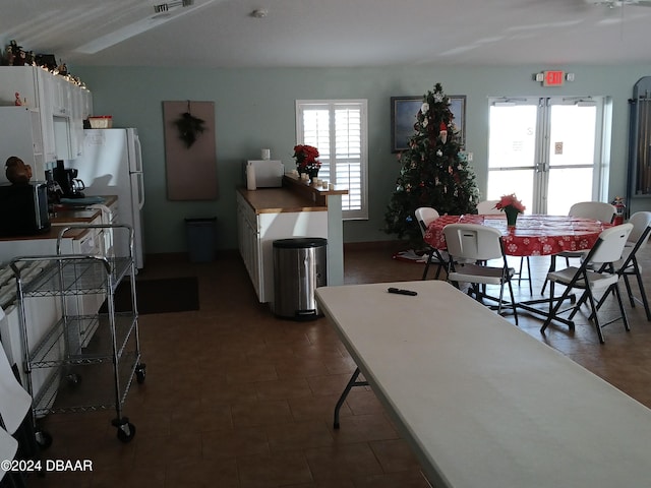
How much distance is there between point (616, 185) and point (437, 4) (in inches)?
207

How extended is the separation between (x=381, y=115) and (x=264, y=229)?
11.8 ft

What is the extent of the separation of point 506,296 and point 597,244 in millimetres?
1543

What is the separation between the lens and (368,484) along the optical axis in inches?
112

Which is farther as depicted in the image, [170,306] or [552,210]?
[552,210]

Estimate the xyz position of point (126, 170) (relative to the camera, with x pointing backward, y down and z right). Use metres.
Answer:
(-7.14, -0.82, -2.21)

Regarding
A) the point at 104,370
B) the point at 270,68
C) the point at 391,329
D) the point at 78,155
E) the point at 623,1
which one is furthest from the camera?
the point at 270,68

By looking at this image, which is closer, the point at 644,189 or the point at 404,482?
the point at 404,482

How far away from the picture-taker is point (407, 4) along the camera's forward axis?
17.3 ft

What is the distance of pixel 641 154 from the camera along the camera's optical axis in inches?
361

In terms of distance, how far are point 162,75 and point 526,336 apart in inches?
262

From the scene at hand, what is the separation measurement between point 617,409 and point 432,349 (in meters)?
0.67

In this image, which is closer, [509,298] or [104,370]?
[104,370]

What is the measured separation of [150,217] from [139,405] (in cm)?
473

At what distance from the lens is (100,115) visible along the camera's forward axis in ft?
25.7

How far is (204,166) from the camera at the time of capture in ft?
26.8

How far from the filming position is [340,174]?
8.57 metres

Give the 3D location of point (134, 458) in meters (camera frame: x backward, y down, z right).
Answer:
(-3.13, 1.05, -0.93)

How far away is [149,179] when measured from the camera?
8.08m

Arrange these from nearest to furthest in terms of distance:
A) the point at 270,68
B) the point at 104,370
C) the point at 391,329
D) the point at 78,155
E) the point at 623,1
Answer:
1. the point at 391,329
2. the point at 104,370
3. the point at 623,1
4. the point at 78,155
5. the point at 270,68

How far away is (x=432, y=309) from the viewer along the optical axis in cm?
275

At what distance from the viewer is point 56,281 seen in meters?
3.62

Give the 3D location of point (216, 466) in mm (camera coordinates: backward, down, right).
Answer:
(-3035, 1052, -517)
